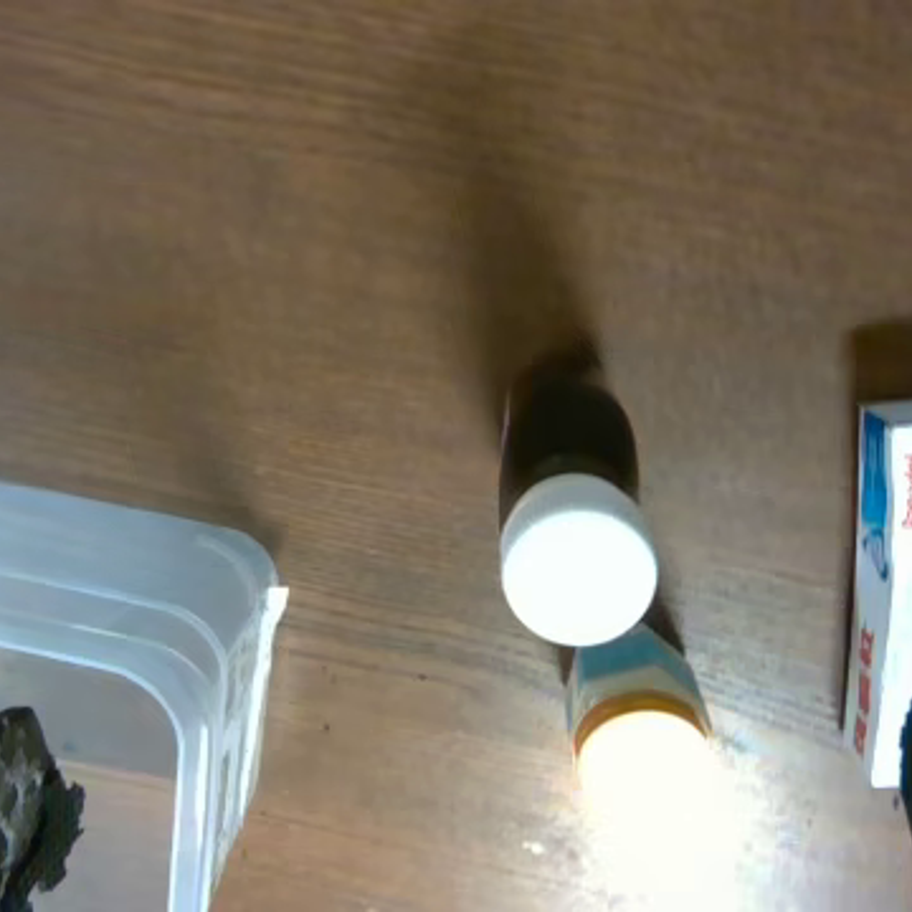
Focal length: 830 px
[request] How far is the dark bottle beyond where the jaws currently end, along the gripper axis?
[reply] approximately 62 mm
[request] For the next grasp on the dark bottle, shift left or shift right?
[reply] right
